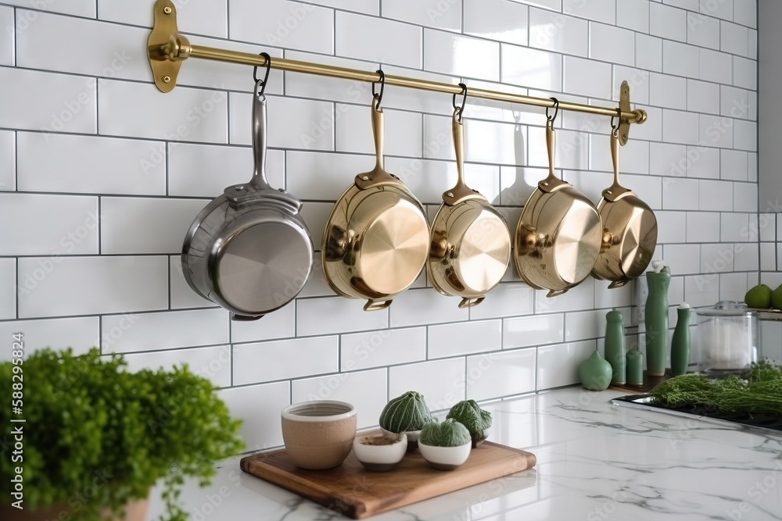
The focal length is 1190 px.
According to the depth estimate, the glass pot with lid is 223 cm from the camera.
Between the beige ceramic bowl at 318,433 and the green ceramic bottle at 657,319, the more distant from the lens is the green ceramic bottle.
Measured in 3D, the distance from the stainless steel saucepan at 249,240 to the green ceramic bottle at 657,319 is 94 cm.
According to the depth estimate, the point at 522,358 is 211 cm from the camera.
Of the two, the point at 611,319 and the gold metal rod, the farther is the point at 611,319.
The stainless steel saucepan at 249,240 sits 165 cm from the camera.
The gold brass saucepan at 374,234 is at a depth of 179 cm.
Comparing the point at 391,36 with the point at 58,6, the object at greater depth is the point at 391,36.
